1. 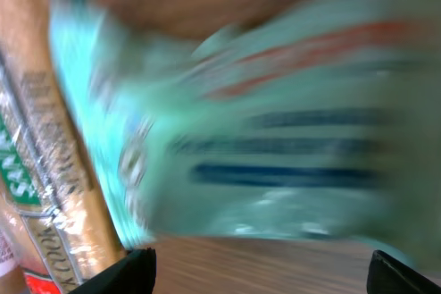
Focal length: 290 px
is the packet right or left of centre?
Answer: right
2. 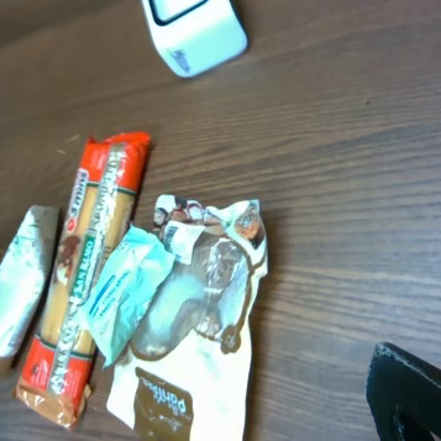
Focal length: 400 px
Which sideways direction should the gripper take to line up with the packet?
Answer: left
